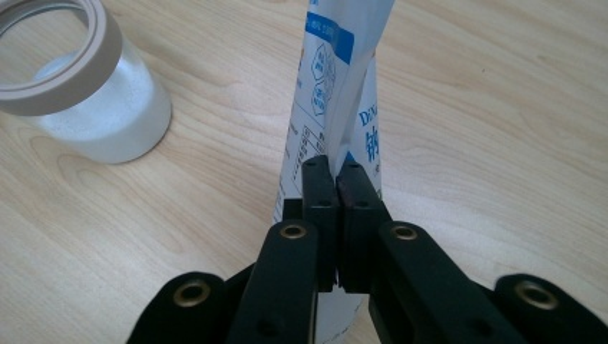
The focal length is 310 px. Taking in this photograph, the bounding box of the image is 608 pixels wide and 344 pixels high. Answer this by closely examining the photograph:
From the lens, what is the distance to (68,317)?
200 mm

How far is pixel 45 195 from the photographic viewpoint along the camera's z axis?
227mm

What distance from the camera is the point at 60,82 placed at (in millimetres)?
151

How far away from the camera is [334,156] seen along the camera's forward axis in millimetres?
104

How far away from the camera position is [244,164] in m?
0.234

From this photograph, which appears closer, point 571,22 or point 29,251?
point 29,251

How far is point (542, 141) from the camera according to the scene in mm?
239

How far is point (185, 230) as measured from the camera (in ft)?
0.715

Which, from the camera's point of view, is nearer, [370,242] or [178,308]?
[178,308]

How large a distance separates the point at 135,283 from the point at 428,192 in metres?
0.212

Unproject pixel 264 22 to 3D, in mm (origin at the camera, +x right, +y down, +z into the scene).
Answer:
(-35, -134, 279)

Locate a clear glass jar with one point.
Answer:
(86,101)

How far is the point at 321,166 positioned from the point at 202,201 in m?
0.144

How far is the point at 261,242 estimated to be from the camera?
214 millimetres

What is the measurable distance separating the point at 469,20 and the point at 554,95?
96 mm

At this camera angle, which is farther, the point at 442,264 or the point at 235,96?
the point at 235,96

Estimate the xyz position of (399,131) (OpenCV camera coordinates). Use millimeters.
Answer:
(75, -32, 243)

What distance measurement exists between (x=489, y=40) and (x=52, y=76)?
318mm
